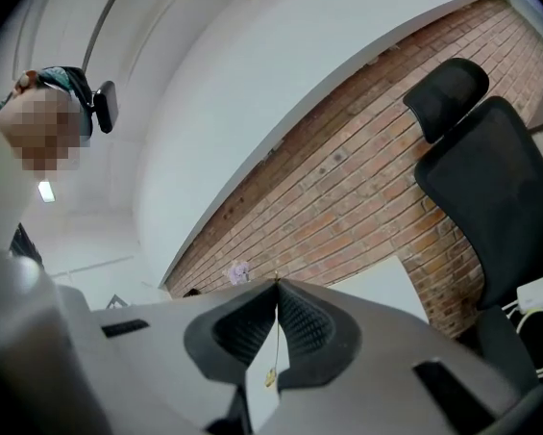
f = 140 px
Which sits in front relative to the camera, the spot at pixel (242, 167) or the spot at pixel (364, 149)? The spot at pixel (364, 149).
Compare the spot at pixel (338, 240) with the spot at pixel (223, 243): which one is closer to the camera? The spot at pixel (338, 240).
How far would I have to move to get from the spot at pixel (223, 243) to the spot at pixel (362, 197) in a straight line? 0.922m.
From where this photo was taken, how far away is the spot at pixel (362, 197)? 0.523m.
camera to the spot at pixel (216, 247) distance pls 1.090m.
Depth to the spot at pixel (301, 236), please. 0.695m.
